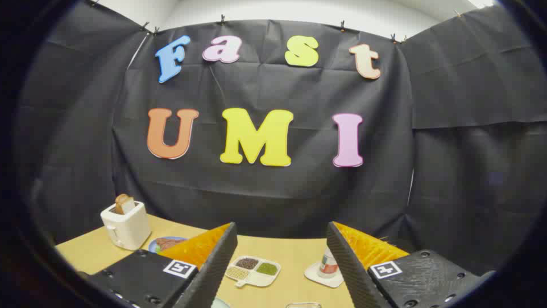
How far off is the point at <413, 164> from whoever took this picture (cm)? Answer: The depth is 86.2 centimetres.
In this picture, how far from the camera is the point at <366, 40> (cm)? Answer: 87.5 centimetres or so.
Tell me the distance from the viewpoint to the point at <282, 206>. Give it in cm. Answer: Close to 84.8 centimetres.
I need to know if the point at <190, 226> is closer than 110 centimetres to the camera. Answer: yes
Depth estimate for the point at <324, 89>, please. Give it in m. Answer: The point at <324, 89> sits about 0.880 metres away.
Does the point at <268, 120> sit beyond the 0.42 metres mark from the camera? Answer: yes
